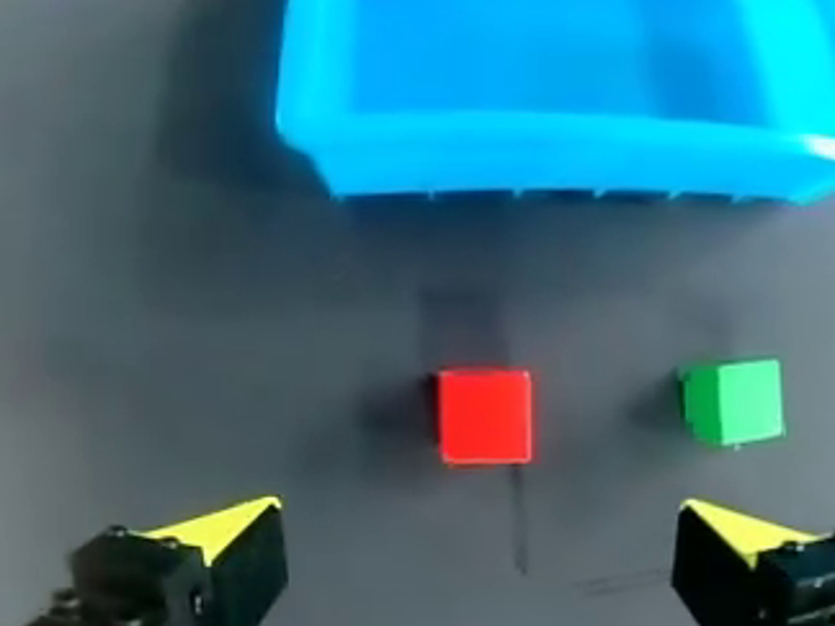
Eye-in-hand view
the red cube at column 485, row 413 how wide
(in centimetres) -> 3.2 cm
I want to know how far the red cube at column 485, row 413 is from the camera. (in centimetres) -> 17.5 cm
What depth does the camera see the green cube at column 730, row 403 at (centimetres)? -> 18.4 cm
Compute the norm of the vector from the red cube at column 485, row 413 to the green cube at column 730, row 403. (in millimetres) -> 91 mm
